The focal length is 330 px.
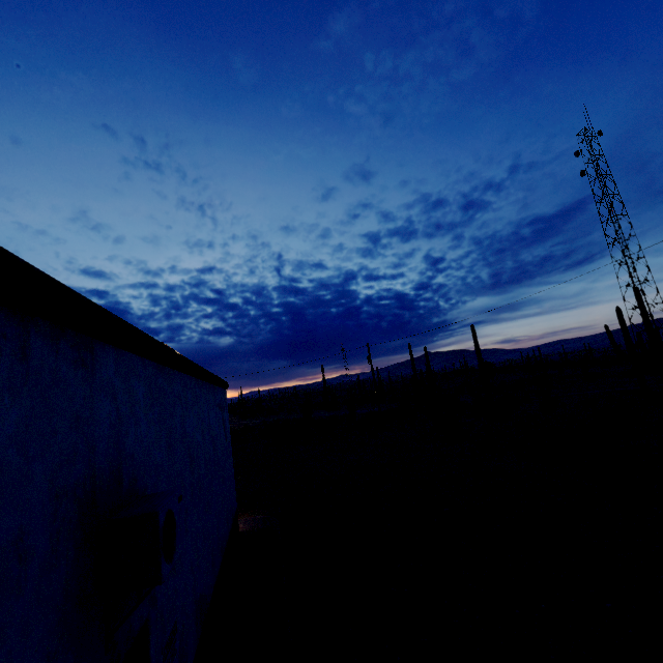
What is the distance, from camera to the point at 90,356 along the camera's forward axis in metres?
2.73

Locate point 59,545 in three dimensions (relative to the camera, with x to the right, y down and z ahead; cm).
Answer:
(-171, 134, 208)

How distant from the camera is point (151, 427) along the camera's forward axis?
3965 millimetres

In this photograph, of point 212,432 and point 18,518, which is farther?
point 212,432

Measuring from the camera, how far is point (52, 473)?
209 cm

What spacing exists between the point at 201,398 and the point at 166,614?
13.2ft

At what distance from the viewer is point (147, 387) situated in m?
3.98

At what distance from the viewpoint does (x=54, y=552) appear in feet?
6.65

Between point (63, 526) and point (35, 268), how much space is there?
1.65 m

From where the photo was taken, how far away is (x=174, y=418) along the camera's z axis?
16.3 feet

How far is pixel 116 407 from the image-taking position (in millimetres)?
3094

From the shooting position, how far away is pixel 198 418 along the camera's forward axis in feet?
22.0

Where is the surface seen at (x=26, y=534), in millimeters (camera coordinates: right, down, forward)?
(-1678, 1114, 1823)

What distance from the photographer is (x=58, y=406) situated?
2.23 meters

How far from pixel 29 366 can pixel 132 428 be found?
1.61 metres

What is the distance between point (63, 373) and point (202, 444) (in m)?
4.96

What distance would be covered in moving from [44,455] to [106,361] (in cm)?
111

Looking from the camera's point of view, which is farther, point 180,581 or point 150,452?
point 180,581

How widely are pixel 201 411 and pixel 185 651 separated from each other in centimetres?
380

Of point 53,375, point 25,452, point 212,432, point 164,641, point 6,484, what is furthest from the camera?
point 212,432

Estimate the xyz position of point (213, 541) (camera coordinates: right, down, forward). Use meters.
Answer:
(-2.42, 4.32, 6.83)

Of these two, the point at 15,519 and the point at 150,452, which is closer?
the point at 15,519

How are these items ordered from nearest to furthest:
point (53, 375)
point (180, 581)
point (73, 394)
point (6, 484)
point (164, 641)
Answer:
point (6, 484) → point (53, 375) → point (73, 394) → point (164, 641) → point (180, 581)
